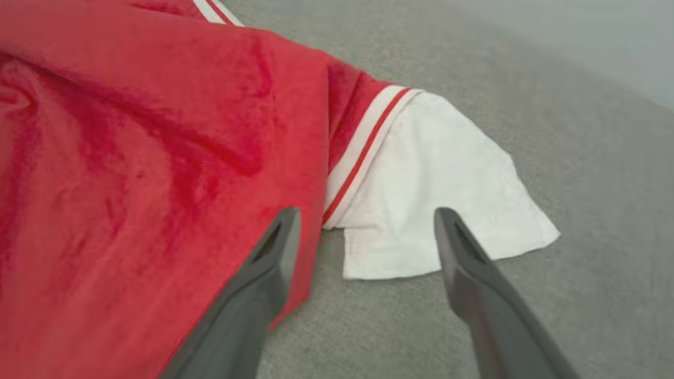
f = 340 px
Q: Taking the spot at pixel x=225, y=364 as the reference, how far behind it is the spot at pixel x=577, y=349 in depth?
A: It's 9cm deeper.
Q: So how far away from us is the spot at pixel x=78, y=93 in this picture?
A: I'd estimate 20cm.
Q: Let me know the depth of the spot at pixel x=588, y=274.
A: Looks like 18cm.
